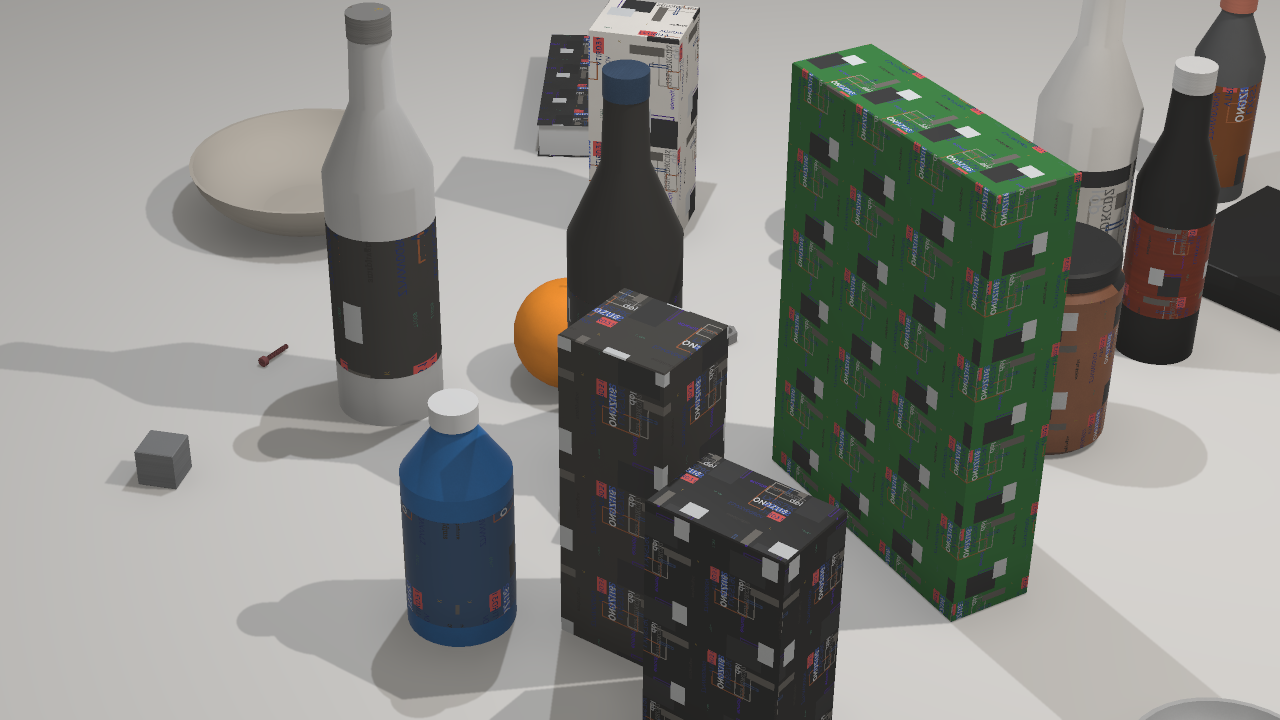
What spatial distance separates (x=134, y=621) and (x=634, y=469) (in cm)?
34.6

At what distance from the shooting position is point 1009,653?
4.355 ft

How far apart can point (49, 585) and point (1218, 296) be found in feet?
2.981

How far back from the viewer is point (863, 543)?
1.421 metres

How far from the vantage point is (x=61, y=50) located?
81.88 inches

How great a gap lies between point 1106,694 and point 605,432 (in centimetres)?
34.5

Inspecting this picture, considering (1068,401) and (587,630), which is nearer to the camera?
(587,630)

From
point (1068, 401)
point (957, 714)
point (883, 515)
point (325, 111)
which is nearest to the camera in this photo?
point (957, 714)

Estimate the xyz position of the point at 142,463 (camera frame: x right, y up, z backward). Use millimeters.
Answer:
(-338, -70, -1460)

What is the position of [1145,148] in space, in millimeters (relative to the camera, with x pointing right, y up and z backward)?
(451, 189, -1921)

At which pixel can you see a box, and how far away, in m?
(920,322), 1.292 m

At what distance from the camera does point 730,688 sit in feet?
3.950

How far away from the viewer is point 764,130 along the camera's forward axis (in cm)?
194.5

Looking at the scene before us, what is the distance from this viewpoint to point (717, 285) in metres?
1.708

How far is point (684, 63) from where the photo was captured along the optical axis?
169.1cm

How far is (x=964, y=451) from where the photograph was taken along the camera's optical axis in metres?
1.287

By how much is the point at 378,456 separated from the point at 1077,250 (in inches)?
19.76

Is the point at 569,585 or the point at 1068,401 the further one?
the point at 1068,401
